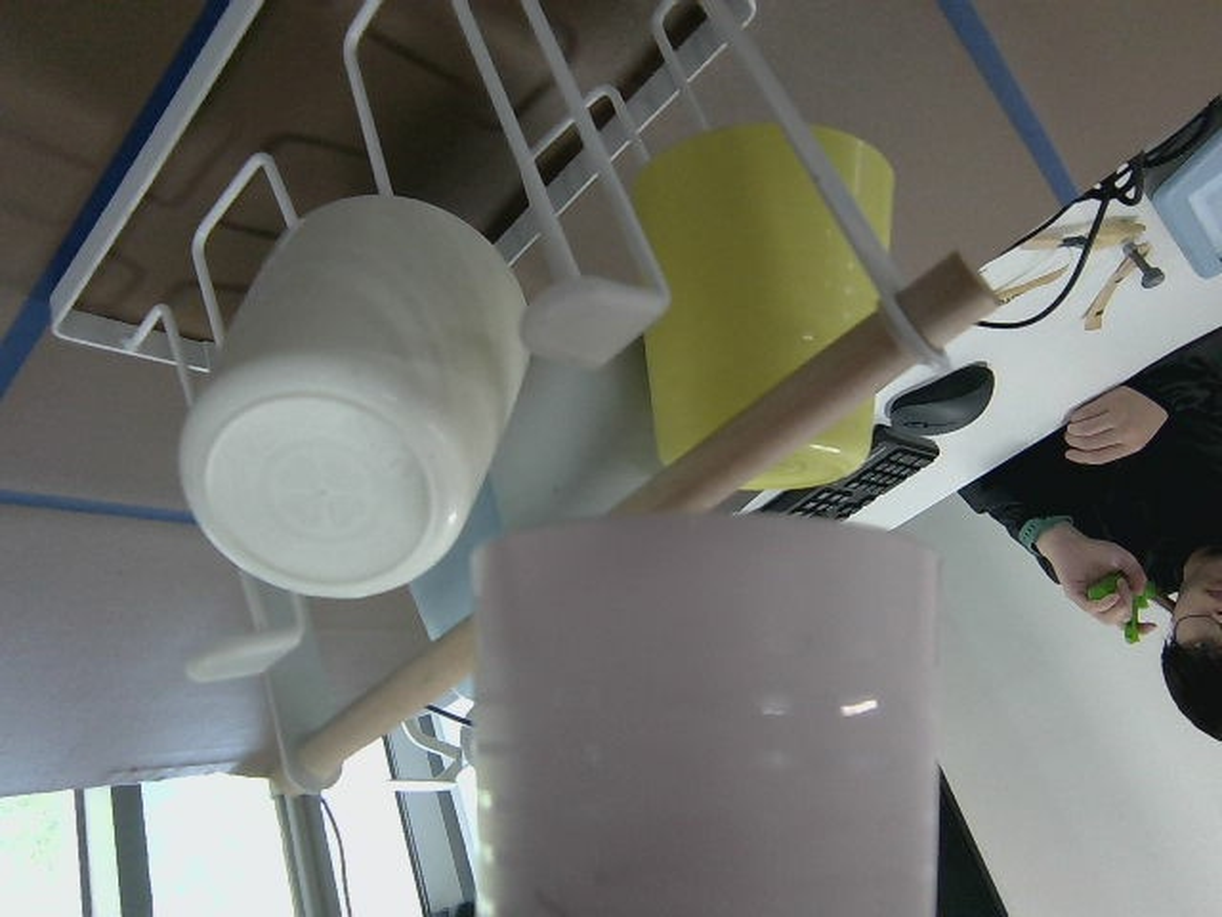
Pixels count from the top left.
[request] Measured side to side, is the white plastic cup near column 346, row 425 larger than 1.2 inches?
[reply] yes
